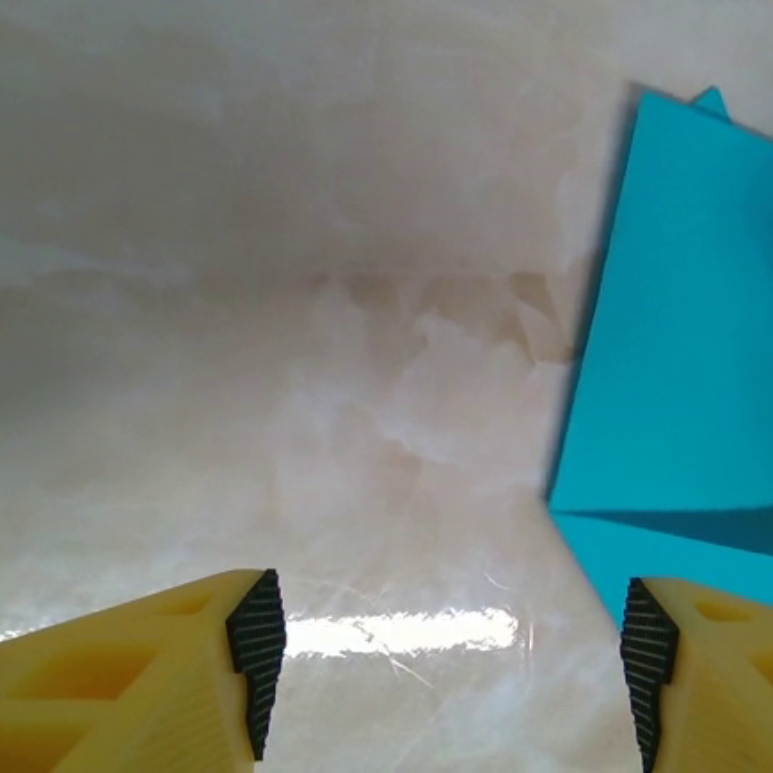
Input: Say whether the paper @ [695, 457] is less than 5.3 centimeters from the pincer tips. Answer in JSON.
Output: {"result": false}
